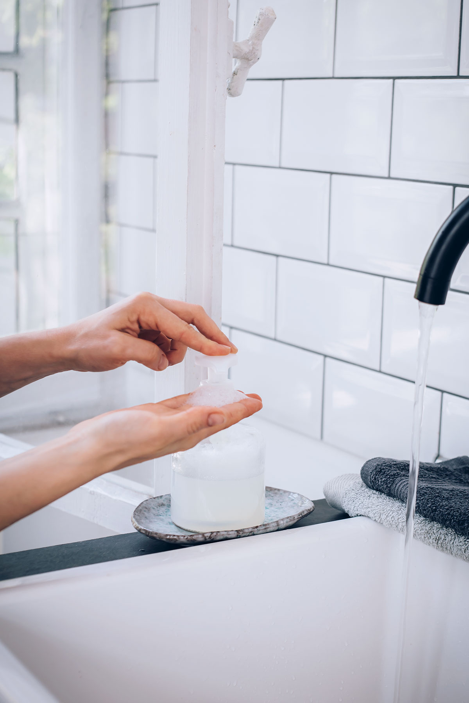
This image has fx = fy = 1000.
Input: For my lab report, what is the width of the foaming soap dispenser (meters)? Digits only.
Output: 0.072
Input: Give me the width of the beveled white tile at 385,223, please. I need it in meters. Digits only.
Output: 0.121
Input: Measure the speckled ceramic dish at 169,532 for me, longest side. I need it in meters. Digits only.
Output: 0.149
